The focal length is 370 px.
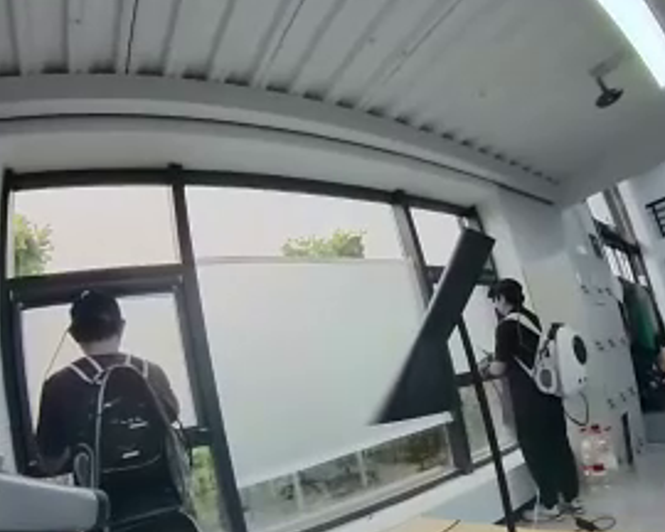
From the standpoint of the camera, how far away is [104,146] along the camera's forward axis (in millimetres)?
1848

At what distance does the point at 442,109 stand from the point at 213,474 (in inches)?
109.66

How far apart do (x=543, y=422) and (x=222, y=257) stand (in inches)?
86.86

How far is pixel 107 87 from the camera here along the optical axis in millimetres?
1732

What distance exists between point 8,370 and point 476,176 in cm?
354.3

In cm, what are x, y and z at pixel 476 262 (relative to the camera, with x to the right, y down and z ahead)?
(18.1, -1.0, 46.9)

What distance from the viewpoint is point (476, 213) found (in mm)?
3530

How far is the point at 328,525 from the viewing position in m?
1.658

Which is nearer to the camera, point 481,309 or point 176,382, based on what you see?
point 176,382

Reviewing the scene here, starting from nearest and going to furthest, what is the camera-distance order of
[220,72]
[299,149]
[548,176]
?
[220,72] < [299,149] < [548,176]

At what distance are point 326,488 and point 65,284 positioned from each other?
179.1 cm

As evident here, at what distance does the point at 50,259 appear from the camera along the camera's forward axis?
5.441 ft

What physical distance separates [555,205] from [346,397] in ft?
11.028

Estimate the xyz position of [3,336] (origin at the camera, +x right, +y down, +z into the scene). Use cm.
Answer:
(-147.2, 20.7, 131.7)

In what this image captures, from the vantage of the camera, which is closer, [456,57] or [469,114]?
[456,57]

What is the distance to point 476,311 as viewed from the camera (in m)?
3.041

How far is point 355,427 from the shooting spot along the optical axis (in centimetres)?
208.7

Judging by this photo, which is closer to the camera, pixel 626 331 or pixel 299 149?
pixel 299 149

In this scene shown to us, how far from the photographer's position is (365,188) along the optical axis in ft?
9.652

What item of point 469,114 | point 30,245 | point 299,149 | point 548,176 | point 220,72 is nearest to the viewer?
point 30,245

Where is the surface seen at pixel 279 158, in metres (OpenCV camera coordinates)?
(-0.323, -0.679, 2.408)

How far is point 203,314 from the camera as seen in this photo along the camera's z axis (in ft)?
6.003

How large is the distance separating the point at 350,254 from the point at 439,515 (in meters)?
1.785
